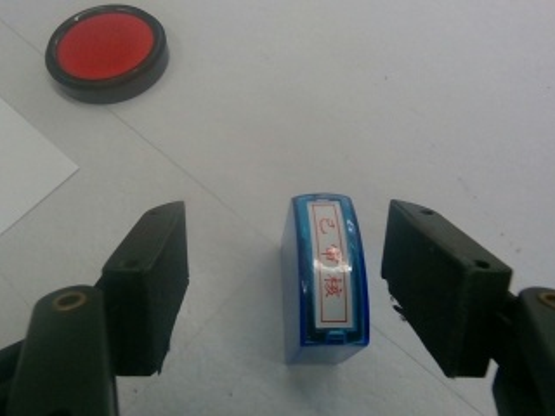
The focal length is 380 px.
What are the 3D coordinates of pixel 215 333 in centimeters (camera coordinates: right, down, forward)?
(-2.5, 5.2, 15.3)

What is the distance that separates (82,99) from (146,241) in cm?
16.2

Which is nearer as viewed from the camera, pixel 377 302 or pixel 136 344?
pixel 136 344

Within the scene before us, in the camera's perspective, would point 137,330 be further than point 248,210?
No

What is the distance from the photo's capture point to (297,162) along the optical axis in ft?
0.629

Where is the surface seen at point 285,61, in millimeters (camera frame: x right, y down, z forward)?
(4, -86, 223)

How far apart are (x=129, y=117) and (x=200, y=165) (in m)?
0.052

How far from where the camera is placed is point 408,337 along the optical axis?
6.14 inches

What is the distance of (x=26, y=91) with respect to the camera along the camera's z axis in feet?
0.682

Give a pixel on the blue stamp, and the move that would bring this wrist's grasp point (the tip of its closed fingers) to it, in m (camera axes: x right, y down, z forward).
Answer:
(328, 279), offset (0.013, 0.014, -0.007)

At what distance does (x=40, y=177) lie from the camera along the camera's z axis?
7.20 inches

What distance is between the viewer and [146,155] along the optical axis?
191mm

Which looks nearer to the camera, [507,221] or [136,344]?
[136,344]

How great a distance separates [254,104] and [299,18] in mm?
77

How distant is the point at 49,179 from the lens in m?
0.183

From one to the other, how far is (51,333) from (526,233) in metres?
0.192

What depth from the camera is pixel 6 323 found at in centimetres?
15.2

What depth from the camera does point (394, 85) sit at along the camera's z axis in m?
0.216
